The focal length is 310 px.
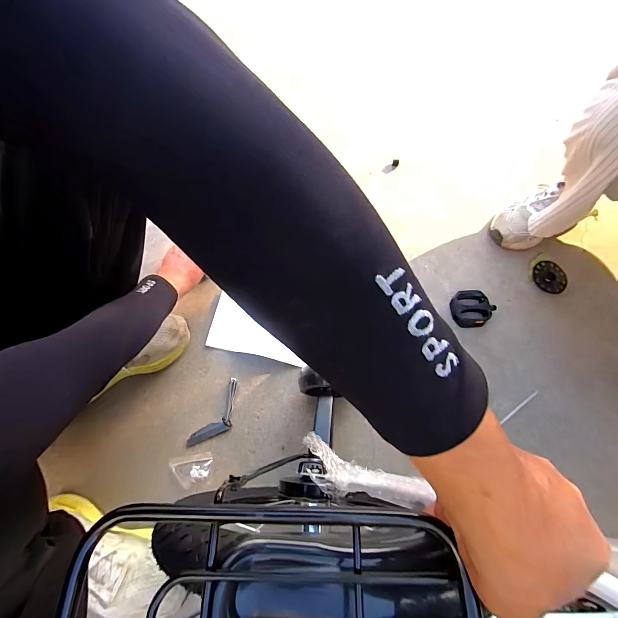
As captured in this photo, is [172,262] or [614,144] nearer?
[614,144]

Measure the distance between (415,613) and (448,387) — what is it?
0.209 metres

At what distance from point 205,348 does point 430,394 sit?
561 millimetres

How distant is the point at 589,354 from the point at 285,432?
1.970ft

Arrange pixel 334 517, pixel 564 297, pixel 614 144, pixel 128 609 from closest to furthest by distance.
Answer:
pixel 334 517
pixel 614 144
pixel 128 609
pixel 564 297

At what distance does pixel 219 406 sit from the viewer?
0.576 meters

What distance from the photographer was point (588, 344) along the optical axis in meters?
0.618

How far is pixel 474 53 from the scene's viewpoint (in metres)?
1.419

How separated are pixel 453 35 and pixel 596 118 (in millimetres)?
1450

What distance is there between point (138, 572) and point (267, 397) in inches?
11.68

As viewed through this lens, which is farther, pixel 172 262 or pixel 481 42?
pixel 481 42

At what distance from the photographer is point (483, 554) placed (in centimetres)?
14.0

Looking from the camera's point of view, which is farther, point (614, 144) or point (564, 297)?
point (564, 297)

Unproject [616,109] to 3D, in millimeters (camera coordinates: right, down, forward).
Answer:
(360, -234, 369)

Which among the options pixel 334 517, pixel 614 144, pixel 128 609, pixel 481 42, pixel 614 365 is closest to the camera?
pixel 334 517

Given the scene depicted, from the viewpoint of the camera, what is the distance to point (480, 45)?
1398mm

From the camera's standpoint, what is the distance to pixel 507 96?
64.14 inches

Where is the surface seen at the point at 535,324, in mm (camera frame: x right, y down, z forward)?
(467, 33, 649)

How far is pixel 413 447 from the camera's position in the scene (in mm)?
128

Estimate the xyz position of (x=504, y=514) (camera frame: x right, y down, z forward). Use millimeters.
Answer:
(75, 79, 121)

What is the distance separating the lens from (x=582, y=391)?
581mm

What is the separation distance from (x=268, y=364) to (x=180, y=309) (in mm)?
213

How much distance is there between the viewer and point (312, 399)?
577 millimetres
